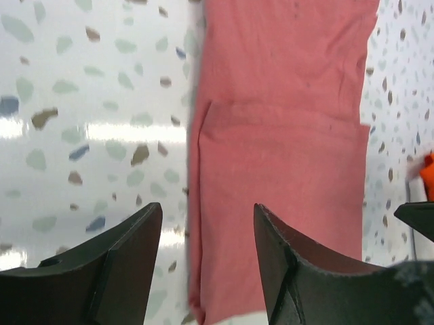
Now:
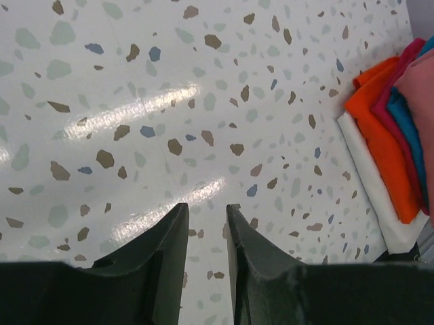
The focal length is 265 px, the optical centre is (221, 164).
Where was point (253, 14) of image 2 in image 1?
[372, 70]
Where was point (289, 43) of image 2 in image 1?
[389, 103]
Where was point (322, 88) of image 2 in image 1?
[403, 150]
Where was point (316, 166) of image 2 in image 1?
[385, 216]
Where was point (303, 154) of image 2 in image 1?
[378, 200]
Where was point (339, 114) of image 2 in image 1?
[410, 178]
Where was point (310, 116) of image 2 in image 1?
[390, 169]
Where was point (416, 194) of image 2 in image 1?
out of view
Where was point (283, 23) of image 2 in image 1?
[390, 86]
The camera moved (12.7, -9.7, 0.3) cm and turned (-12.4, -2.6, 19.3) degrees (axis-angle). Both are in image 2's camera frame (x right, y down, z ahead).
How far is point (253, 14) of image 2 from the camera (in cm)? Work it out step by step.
Same point in image 1: (372, 70)
Lens distortion: small
Corrected for the turn = (372, 70) rotated by (12.4, 2.6, -19.3) degrees = (353, -61)
Disparity in x = 353 − 253 = 100 px
Pixels from centre = 353 − 221 = 132 px
Depth = (focal length × move right − pixels from centre × move ahead) ÷ disparity = (265 × 12.7 − 132 × 0.3) ÷ 100 = (3365.5 − 39.6) ÷ 100 = 3325.9 ÷ 100 = 33.3 cm
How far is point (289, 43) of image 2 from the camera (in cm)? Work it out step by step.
Same point in image 1: (389, 103)
Lens distortion: small
Corrected for the turn = (389, 103) rotated by (12.4, 2.6, -19.3) degrees = (381, -28)
Disparity in x = 381 − 289 = 92 px
Pixels from centre = 381 − 221 = 160 px
Depth = (focal length × move right − pixels from centre × move ahead) ÷ disparity = (265 × 12.7 − 160 × 0.3) ÷ 92 = (3365.5 − 48) ÷ 92 = 3317.5 ÷ 92 = 36.1 cm
